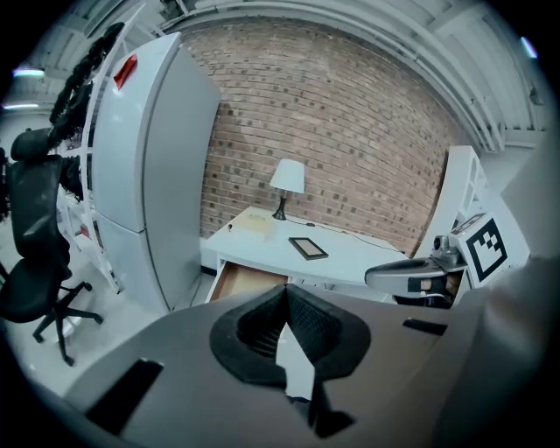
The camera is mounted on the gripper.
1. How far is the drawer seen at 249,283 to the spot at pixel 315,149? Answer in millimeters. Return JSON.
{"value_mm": 918}
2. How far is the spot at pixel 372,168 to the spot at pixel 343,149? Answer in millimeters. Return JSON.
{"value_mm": 280}
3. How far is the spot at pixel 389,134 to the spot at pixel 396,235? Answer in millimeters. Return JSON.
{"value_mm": 923}
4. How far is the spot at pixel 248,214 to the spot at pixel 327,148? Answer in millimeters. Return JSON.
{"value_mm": 709}
